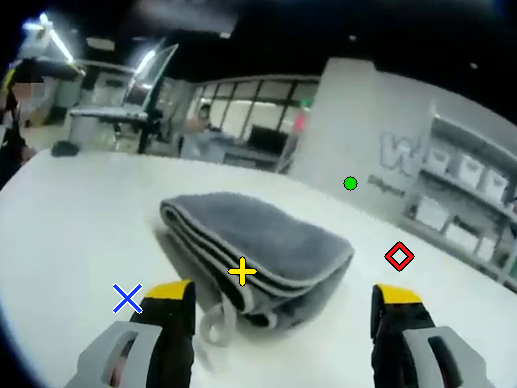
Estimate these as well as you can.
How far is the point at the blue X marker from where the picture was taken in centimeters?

approximately 11.6 centimeters

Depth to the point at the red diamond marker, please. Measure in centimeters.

approximately 39.2 centimeters

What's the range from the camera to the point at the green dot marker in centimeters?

approximately 241.9 centimeters

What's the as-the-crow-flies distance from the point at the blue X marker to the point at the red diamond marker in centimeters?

approximately 55.7 centimeters

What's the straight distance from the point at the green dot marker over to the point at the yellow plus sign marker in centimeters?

approximately 261.2 centimeters

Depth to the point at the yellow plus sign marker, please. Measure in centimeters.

approximately 12.9 centimeters

